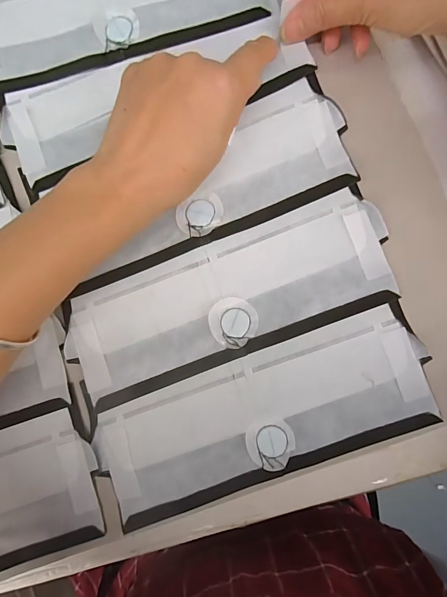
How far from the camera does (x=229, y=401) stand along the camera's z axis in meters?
0.242

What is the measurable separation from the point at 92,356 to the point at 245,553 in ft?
0.615

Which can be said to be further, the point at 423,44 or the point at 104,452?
the point at 423,44

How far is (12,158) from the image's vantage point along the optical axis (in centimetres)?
26.4

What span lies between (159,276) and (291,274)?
9.9 centimetres

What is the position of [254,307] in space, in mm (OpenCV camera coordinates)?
(23, 7, 246)

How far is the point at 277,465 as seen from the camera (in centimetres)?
23.2

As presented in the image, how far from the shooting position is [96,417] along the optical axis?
246mm

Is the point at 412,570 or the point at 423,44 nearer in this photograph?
the point at 412,570

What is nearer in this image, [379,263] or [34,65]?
[379,263]

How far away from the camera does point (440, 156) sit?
27.8 cm

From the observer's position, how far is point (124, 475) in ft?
0.786

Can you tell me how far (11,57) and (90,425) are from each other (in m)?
0.288

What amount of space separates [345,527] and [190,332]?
20.7cm

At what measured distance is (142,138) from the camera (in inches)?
7.73

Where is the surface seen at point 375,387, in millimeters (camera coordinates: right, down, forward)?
(107, 62, 234)

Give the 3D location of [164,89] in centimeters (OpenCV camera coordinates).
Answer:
(-3.3, -12.0, 19.4)

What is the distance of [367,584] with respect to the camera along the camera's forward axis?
0.227m

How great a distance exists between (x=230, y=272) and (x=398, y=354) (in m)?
0.133

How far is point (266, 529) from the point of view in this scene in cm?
28.1

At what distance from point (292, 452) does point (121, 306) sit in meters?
0.162
